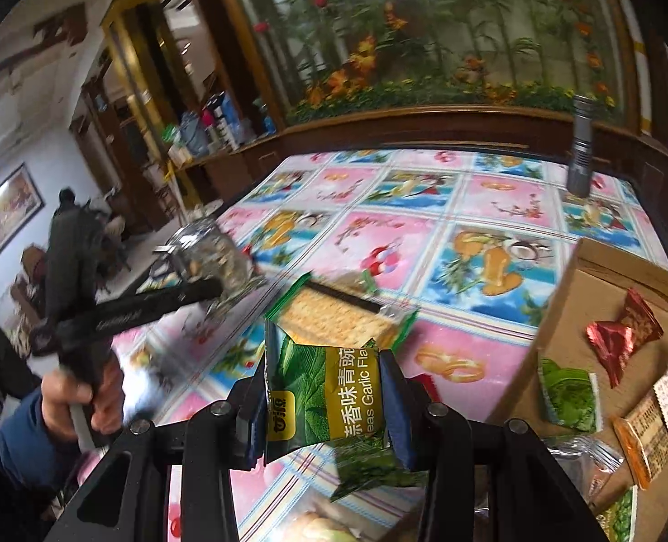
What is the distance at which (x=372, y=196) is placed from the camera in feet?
1.359

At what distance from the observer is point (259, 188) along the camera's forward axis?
60.2cm

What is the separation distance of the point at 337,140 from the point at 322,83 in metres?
0.319

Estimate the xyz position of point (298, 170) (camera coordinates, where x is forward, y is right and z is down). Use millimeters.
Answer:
(592, -79, -226)

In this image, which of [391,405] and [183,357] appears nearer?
[391,405]

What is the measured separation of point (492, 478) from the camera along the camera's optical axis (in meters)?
0.052

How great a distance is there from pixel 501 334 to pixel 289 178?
0.516 m

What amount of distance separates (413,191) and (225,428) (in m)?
0.397

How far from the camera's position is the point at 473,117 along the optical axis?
90.9 centimetres

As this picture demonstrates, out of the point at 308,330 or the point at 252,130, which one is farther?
the point at 252,130

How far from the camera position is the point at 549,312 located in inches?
5.67

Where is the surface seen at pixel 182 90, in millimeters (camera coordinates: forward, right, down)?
(1560, -1140, -1401)

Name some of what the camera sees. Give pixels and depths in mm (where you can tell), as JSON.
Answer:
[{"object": "green pea packet", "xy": [322, 391], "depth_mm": 94}, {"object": "cardboard box", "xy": [602, 297]}]

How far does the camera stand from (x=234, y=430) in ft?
0.219

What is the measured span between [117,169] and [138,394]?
12.664ft

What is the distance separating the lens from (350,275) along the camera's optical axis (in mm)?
281

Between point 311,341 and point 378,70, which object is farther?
point 378,70

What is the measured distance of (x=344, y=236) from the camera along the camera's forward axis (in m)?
0.346
